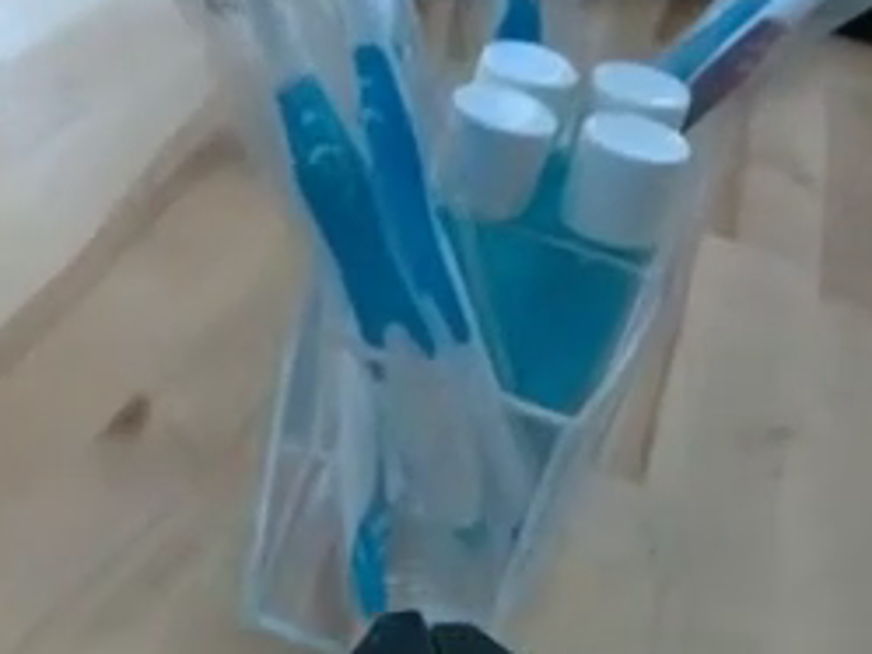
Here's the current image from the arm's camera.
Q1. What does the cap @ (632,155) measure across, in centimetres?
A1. 2.2 cm.

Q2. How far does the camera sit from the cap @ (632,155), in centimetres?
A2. 22.4 cm.

